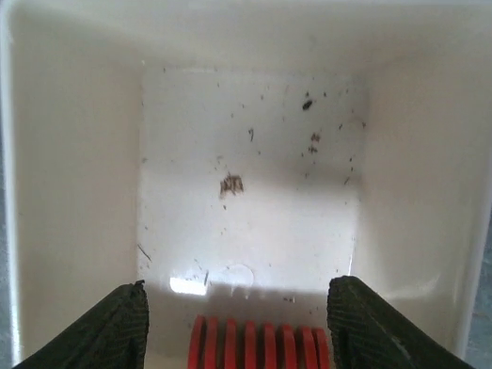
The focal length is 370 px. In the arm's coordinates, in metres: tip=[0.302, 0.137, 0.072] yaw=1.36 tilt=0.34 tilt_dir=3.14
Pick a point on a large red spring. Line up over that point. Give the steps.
Large red spring: at (234, 360)
Going straight down, the gripper lands at: (236, 235)
Offset right in the picture: about 0.001 m
Offset up in the picture: about -0.044 m
Picture right, in the arm's axes = (cos(yaw), sin(yaw)) = (cos(1.36), sin(1.36)) = (0.209, 0.978)
Picture up, in the arm's axes = (-sin(yaw), cos(yaw)) = (-0.978, 0.209)
Move = offset right * picture right + offset up * picture up = 0.001 * (0.209, 0.978) + (-0.044) * (-0.978, 0.209) = (0.043, -0.008) m
Goal = tip + move = (0.302, 0.137) + (0.043, -0.008) = (0.345, 0.129) m
Distance to move = sqrt(0.043^2 + (-0.008)^2) = 0.044 m
Lined up before the move (within 0.02 m)? 0.044 >= 0.02, so no
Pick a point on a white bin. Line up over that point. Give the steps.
White bin: at (147, 90)
Going straight down, the gripper lands at: (236, 235)
Offset right in the picture: about -0.035 m
Offset up in the picture: about 0.060 m
Picture right, in the arm's axes = (cos(yaw), sin(yaw)) = (cos(1.36), sin(1.36)) = (0.209, 0.978)
Picture up, in the arm's axes = (-sin(yaw), cos(yaw)) = (-0.978, 0.209)
Move = offset right * picture right + offset up * picture up = -0.035 * (0.209, 0.978) + 0.060 * (-0.978, 0.209) = (-0.066, -0.022) m
Goal = tip + move = (0.302, 0.137) + (-0.066, -0.022) = (0.236, 0.115) m
Distance to move = sqrt((-0.066)^2 + (-0.022)^2) = 0.070 m
Lined up before the move (within 0.02 m)? 0.070 >= 0.02, so no
